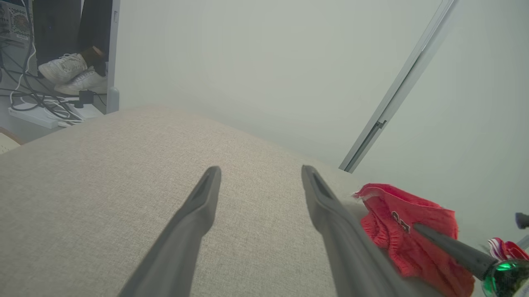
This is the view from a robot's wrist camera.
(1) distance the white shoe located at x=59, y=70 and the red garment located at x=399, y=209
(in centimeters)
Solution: ~148.9 cm
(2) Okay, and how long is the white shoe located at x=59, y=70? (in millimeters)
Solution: 214 mm.
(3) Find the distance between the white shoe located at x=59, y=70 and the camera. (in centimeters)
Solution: The depth is 97.6 cm.
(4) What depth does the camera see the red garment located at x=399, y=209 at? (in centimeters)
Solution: Somewhere near 29.5 cm.
